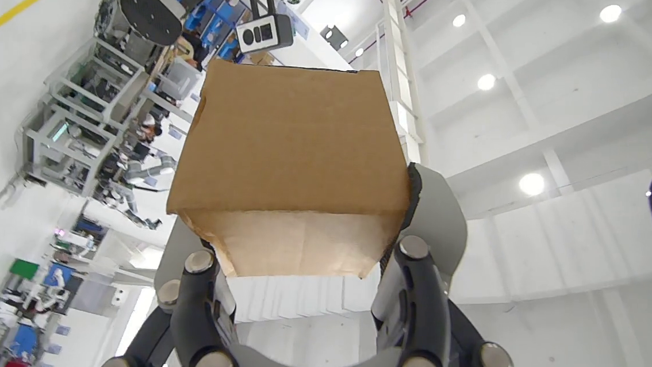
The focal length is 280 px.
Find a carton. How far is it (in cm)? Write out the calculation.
Pixel: (287, 153)
Edge pixels: (177, 167), (408, 179)
Span in the image = sqrt((408 - 177)^2 + (179 - 167)^2) = 231 px
Real span ≈ 7.9 cm
Distance from the camera = focal length * real span / span in the image = 280 * 7.9 / 231 = 9.6 cm
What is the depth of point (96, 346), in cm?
504.5
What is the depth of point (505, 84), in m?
4.173
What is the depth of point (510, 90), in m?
4.028
